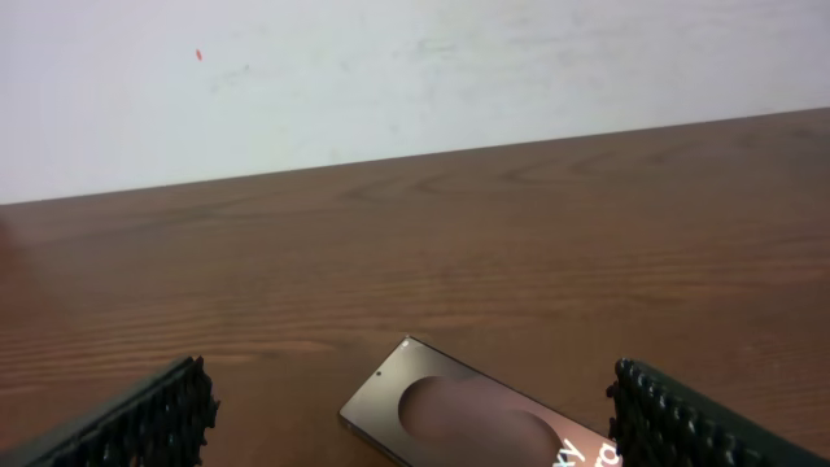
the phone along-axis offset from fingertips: 11.4 cm
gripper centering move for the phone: Right: 1.1 cm / down: 14.3 cm
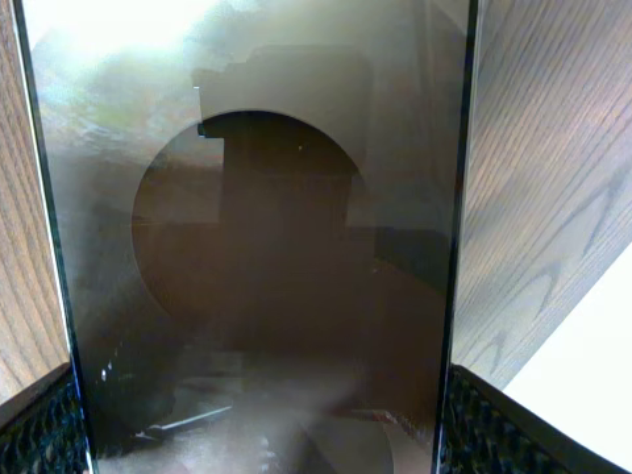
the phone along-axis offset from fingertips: 1.3 cm
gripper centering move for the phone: Left: 0.3 cm / up: 5.6 cm
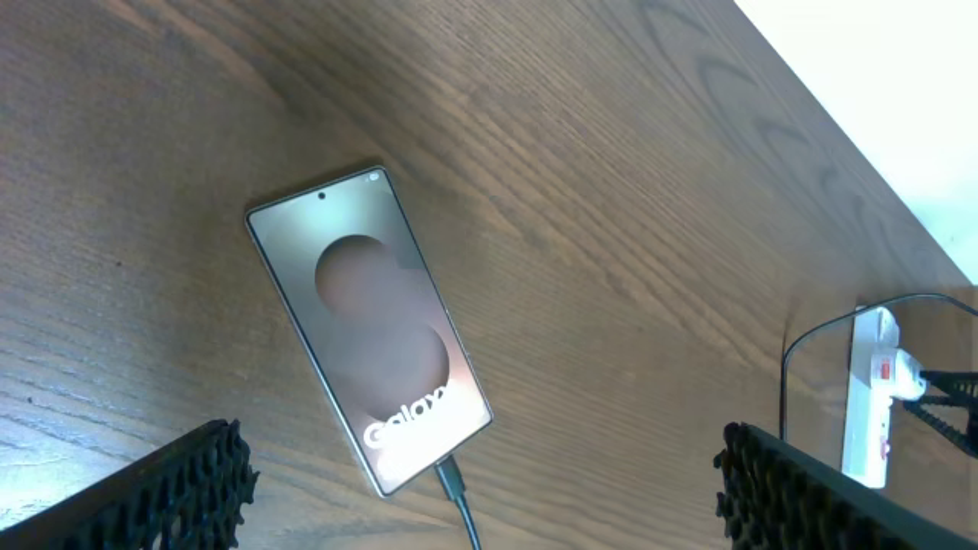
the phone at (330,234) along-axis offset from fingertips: 16.7 cm
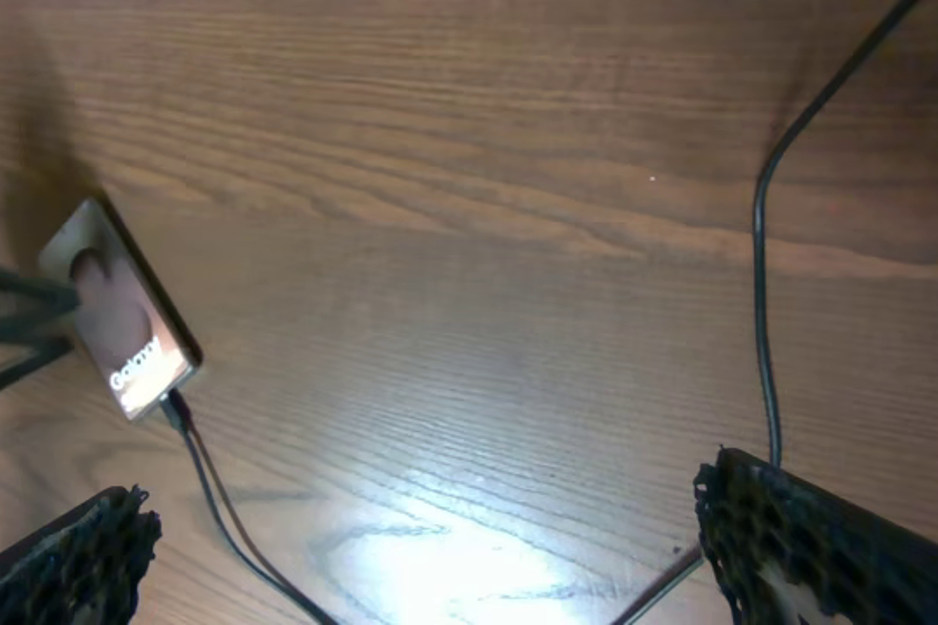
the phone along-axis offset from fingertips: 29.5 cm
